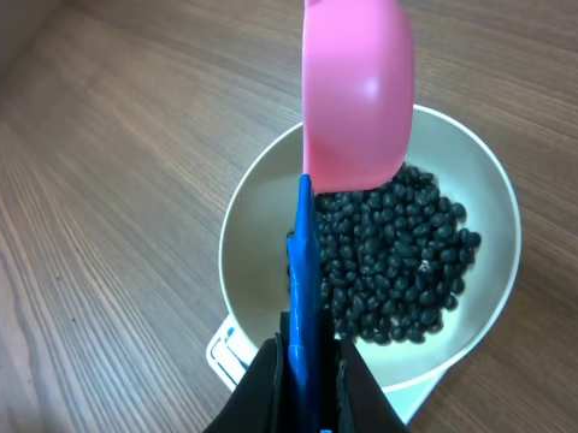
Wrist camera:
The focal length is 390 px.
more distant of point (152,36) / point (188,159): Point (152,36).
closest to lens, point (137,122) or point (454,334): Point (454,334).
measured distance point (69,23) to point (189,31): 30.3cm.
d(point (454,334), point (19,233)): 53.6cm.
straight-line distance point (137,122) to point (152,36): 15.0cm.
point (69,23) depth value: 68.7cm.
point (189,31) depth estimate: 52.9cm.
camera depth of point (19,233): 51.9cm.
